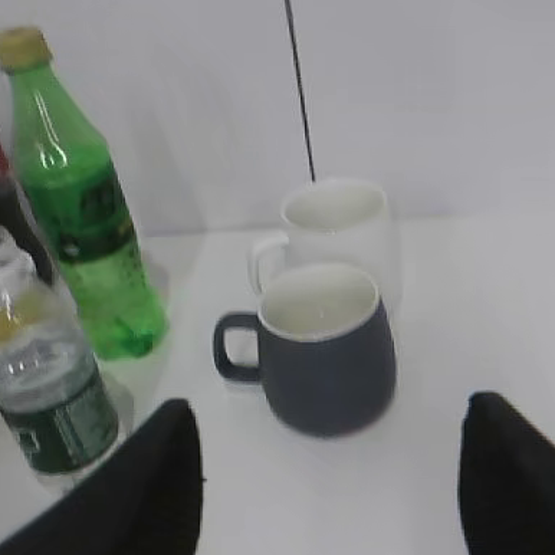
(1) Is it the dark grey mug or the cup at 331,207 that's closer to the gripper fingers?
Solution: The dark grey mug, it's closer.
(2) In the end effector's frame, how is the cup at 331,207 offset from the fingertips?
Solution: The gripper should go 7 mm to the right, 87 mm down and 434 mm forward.
